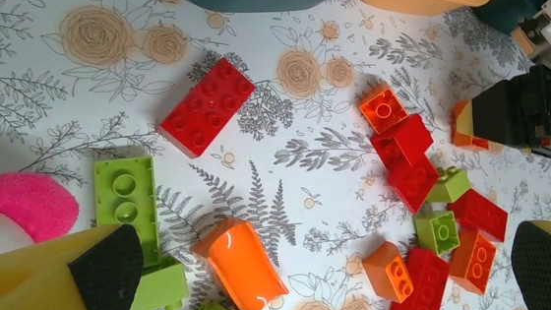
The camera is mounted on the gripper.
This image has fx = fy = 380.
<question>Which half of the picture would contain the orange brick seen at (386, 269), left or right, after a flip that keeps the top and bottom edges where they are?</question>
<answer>left</answer>
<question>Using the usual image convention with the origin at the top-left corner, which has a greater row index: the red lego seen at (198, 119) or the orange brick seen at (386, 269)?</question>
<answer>the orange brick</answer>
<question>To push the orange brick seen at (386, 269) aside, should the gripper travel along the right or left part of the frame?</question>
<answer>right</answer>
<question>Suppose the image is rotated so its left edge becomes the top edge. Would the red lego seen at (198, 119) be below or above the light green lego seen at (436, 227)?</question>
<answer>above</answer>
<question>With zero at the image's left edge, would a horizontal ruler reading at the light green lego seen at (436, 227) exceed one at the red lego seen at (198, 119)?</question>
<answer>yes</answer>
